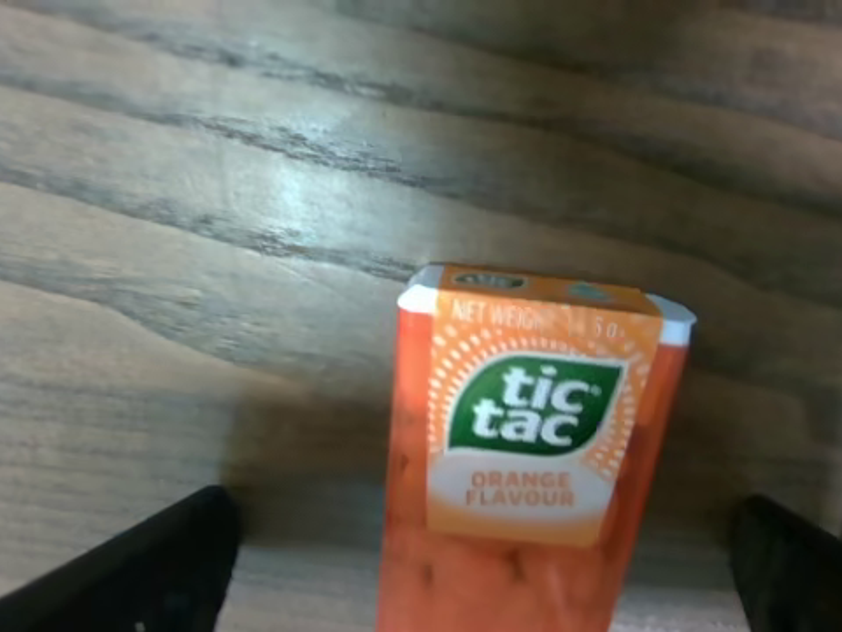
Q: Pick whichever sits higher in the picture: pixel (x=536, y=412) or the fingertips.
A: Pixel (x=536, y=412)
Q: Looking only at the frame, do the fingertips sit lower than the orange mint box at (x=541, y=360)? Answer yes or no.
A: Yes
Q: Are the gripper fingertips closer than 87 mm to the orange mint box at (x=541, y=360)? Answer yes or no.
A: Yes
